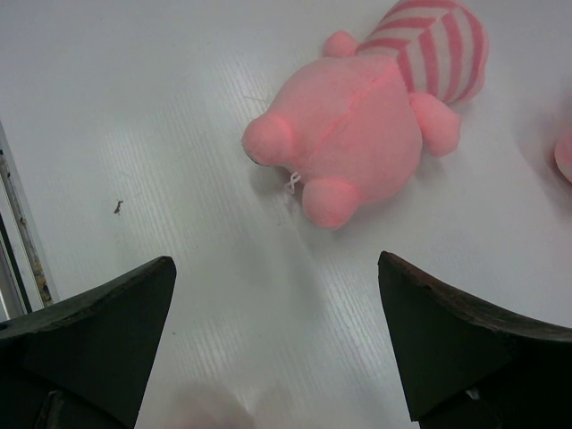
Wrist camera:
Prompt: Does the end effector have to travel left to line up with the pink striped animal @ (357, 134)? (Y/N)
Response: N

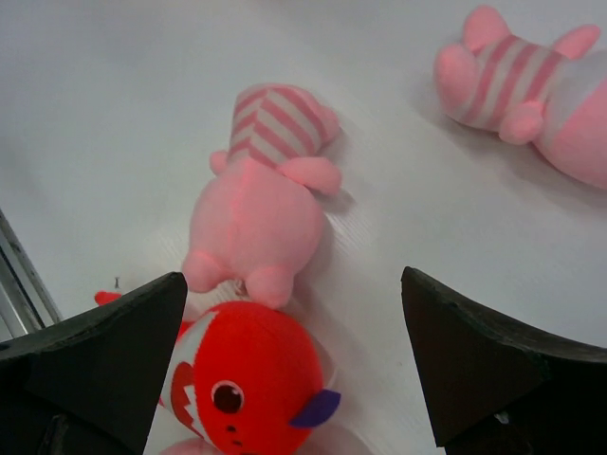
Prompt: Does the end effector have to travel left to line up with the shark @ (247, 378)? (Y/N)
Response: Y

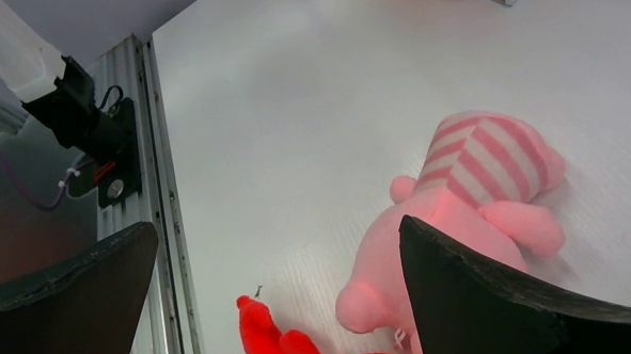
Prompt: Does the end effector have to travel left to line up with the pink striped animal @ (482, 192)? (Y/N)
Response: N

